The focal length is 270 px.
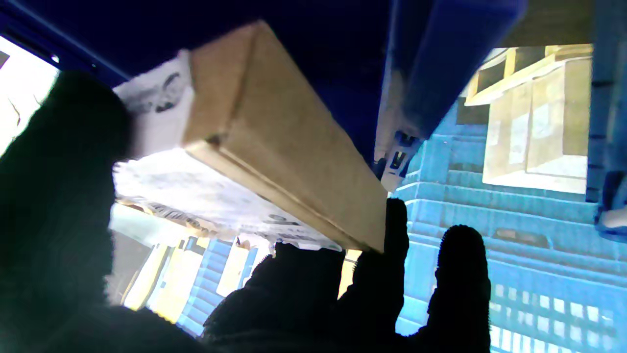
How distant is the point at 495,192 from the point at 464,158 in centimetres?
4.2

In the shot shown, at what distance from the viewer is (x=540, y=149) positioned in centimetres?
23.1

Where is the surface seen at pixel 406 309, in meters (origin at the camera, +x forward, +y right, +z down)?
(0.241, 0.095, 0.116)

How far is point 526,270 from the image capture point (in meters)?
0.214

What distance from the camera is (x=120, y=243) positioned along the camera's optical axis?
1.637 ft

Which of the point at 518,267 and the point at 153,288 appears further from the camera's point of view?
the point at 153,288

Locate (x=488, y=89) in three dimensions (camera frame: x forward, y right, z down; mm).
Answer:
(271, 191, -93)

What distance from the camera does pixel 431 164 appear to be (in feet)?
0.889

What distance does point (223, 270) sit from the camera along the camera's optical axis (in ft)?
1.186

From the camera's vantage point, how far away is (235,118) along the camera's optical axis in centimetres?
4.4

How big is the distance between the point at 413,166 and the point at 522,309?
0.147 meters

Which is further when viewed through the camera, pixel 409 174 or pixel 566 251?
pixel 409 174

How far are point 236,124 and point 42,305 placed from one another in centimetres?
4.4

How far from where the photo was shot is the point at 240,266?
1.168ft

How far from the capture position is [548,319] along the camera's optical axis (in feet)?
0.654

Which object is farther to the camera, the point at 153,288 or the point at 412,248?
the point at 153,288

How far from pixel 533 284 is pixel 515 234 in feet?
0.129

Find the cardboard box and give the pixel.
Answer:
(289,142)
